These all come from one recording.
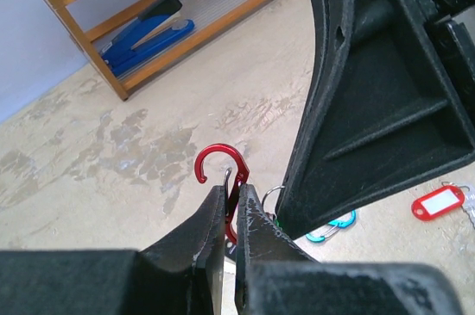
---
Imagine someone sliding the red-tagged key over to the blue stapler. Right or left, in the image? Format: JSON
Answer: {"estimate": "left"}
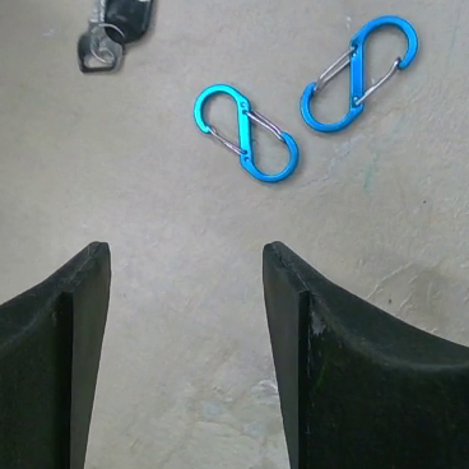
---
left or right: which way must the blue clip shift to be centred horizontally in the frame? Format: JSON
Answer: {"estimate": "left"}
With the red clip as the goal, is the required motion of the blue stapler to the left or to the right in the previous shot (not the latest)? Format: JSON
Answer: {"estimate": "right"}
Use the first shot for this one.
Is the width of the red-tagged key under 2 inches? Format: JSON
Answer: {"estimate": true}
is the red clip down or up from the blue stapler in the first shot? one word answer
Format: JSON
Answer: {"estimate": "down"}
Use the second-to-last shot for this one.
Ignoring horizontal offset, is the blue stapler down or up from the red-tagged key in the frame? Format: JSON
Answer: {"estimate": "up"}
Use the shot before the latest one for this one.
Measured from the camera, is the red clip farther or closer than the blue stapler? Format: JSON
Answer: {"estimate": "closer"}
